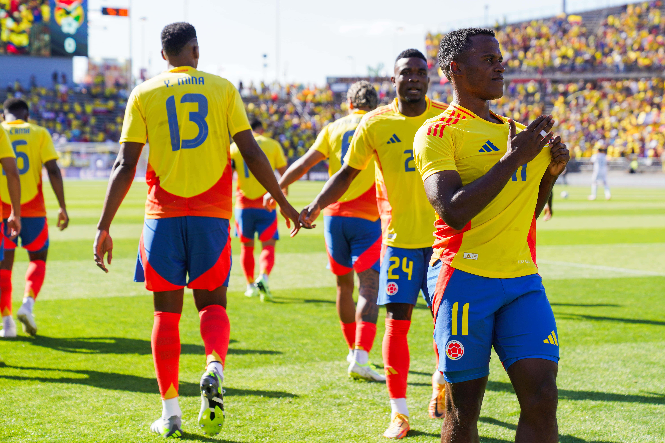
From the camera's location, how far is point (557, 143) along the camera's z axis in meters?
5.18

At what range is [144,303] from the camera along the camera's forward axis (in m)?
15.1

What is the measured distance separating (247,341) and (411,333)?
1615 millimetres

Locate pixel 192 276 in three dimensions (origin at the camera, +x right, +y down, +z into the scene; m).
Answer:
(-0.79, 0.31, 7.34)

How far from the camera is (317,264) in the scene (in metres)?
21.5

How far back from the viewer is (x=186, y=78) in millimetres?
7402

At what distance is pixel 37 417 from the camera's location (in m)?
7.74

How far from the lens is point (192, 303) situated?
15375 mm

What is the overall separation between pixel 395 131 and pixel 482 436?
193 centimetres

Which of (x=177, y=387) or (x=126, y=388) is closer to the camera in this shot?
(x=177, y=387)

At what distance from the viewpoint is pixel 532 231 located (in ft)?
17.8

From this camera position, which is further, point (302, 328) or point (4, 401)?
point (302, 328)

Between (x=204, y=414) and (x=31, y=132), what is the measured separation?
6.65 meters

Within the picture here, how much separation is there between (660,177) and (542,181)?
223 feet

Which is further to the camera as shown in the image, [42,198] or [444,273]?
[42,198]

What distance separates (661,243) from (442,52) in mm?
21561

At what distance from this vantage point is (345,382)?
9.38m

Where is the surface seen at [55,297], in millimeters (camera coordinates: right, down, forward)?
(-3320, 907, 15648)

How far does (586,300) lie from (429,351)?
482 cm

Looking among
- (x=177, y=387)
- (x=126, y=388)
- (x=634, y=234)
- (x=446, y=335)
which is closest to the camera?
(x=446, y=335)

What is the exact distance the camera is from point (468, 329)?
506 centimetres

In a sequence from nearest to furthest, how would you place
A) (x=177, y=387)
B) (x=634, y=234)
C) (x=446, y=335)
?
(x=446, y=335) → (x=177, y=387) → (x=634, y=234)

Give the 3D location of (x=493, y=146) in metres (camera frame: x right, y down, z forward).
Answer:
(0.63, -0.30, 5.14)
